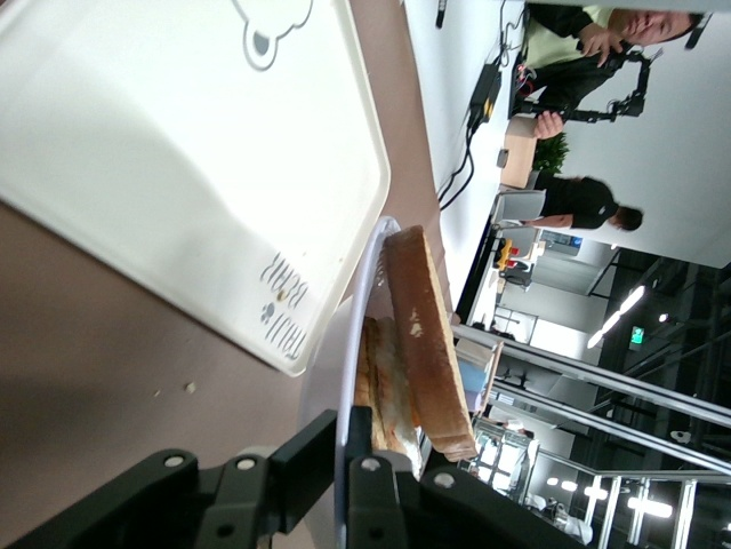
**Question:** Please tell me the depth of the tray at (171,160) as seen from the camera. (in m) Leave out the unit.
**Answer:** 0.250

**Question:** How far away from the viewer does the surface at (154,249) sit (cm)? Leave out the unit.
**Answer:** 25.6

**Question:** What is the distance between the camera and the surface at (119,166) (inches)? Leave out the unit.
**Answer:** 8.7

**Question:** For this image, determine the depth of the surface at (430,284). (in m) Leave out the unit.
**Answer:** 0.186

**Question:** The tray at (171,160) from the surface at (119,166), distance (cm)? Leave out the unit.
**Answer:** 3.4

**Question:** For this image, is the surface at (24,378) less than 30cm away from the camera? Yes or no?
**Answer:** Yes

